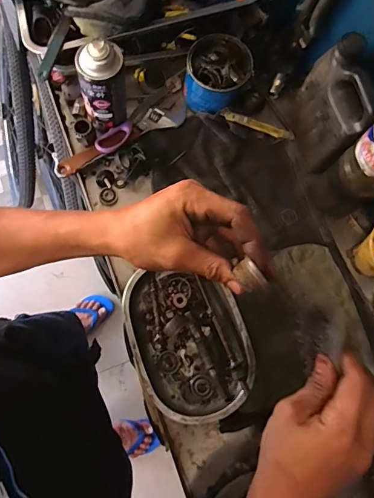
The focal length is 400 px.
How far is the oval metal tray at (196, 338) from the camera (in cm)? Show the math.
Opposite edges: (189, 274), (189, 425)
True span ≈ 21.3 cm
Span in pixels = 425 - 274 = 151 px
Depth = focal length × true span / span in pixels = 400 × 21.3 / 151 = 56.4 cm
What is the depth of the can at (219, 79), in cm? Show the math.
Opposite edges: (216, 33), (216, 113)
True span ≈ 13.1 cm
Span in pixels = 113 - 33 = 80 px
Depth = focal length × true span / span in pixels = 400 × 13.1 / 80 = 65.5 cm
